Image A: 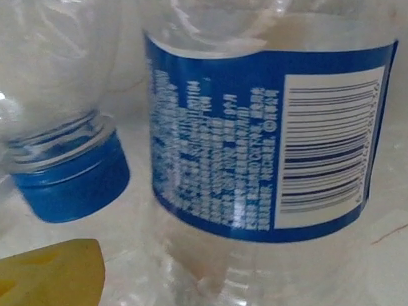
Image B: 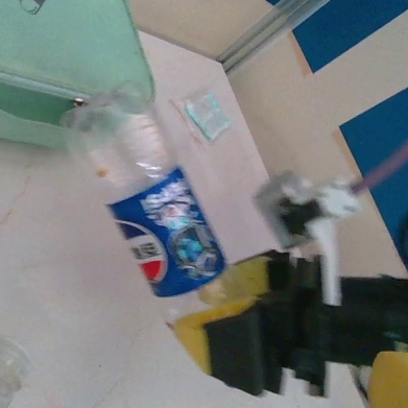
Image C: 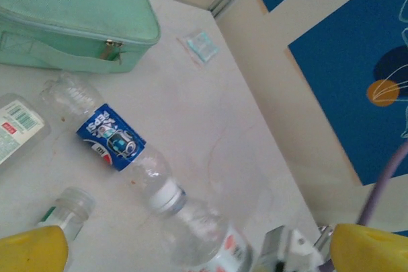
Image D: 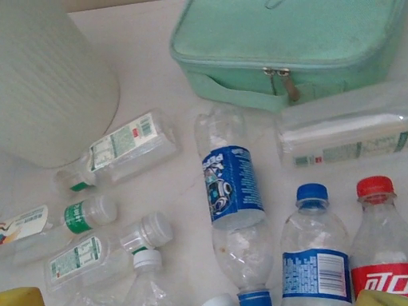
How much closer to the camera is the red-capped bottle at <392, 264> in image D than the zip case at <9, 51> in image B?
7.7 cm.
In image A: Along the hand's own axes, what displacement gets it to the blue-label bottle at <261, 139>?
0.1 cm left, 3.5 cm up, 0.4 cm back.
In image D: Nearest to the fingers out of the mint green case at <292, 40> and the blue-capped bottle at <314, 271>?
The blue-capped bottle.
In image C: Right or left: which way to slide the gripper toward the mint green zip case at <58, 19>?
Left.
